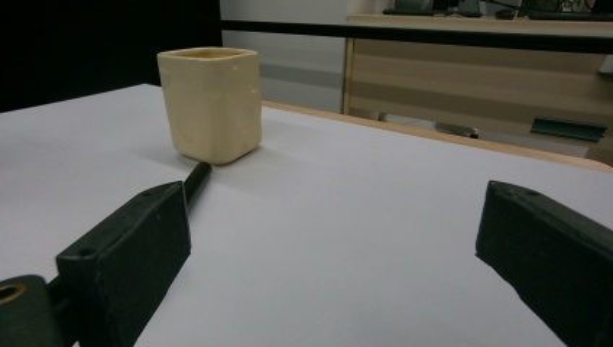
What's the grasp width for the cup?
9.6 cm
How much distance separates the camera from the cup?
28.6 cm
